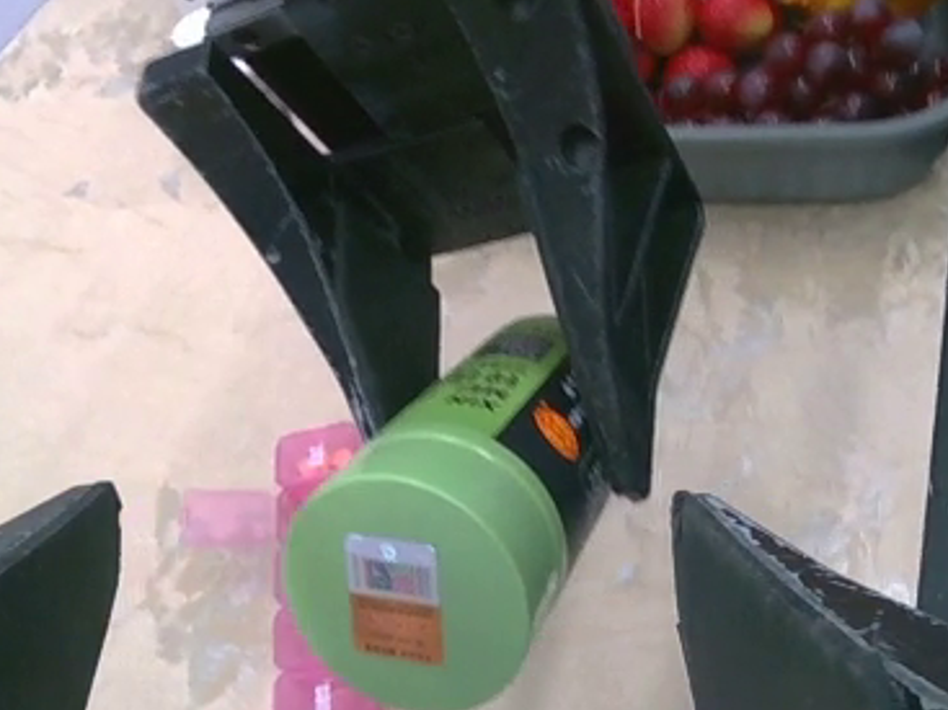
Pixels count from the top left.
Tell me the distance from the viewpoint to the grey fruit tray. Somewhere near 47.2 cm.
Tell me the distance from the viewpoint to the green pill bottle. Somewhere near 17.5 cm.
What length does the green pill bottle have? It's about 7.3 cm long.
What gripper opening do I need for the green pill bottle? I'd say 4.5 cm.
